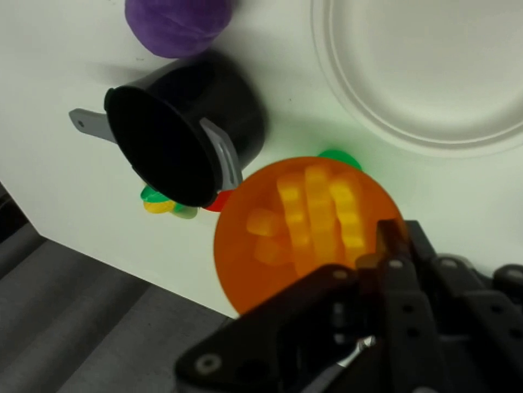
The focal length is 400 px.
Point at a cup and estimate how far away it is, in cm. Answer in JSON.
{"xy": [237, 262], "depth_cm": 17.6}
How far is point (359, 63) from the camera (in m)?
0.295
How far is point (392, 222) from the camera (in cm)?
16.3
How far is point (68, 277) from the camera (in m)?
0.990
